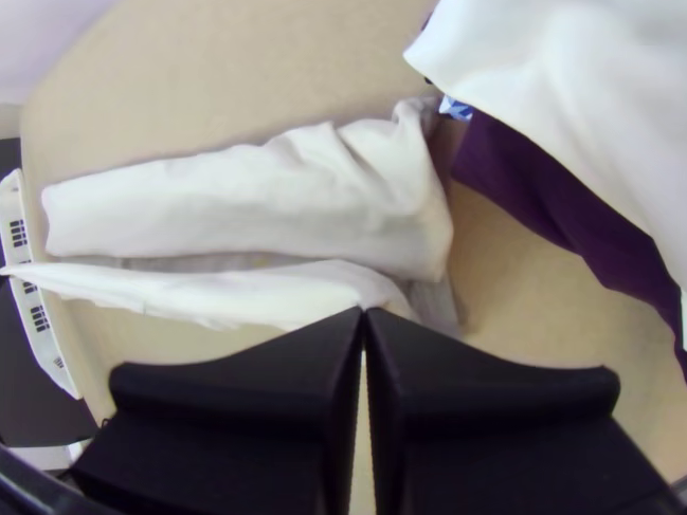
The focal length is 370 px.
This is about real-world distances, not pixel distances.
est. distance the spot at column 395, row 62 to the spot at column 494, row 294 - 16.8 cm
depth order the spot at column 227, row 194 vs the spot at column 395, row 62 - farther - the spot at column 227, row 194
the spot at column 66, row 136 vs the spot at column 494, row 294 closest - the spot at column 494, row 294
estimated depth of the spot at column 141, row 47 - 30.1 cm
